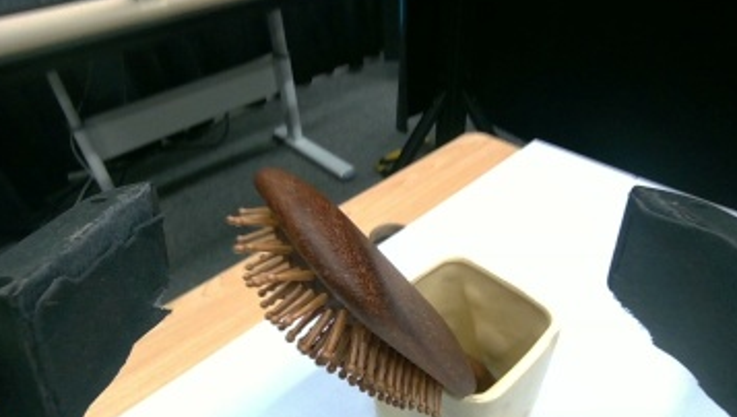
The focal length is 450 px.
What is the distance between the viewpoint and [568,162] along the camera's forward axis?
539 millimetres

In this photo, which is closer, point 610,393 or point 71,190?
point 610,393

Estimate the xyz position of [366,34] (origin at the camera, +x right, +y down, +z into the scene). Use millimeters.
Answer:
(-12, -895, 2315)

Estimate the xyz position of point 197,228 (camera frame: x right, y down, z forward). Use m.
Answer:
(-0.592, 0.068, 1.530)

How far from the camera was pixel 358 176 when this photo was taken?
5.470 feet

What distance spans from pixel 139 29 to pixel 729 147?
1073mm

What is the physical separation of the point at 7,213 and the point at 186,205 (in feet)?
1.744

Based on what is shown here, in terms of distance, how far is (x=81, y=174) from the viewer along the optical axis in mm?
1766

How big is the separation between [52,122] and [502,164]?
5.081 ft

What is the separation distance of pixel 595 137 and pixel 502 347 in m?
0.799

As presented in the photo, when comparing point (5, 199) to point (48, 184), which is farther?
point (48, 184)

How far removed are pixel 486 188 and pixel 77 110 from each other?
136.6 cm

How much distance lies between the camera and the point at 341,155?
5.870ft

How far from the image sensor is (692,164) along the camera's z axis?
786mm

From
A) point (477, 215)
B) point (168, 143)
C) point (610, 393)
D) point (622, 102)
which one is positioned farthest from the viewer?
point (168, 143)

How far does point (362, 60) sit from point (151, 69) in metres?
1.178

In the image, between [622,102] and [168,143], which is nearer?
[622,102]

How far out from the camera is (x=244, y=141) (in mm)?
1985

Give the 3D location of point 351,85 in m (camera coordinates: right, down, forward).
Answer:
(-0.088, -0.641, 2.352)

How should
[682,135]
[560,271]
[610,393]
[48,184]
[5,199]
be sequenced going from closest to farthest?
[610,393], [560,271], [682,135], [5,199], [48,184]

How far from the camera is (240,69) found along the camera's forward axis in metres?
1.639

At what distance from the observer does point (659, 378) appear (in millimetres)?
320

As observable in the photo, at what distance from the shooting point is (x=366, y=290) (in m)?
0.127
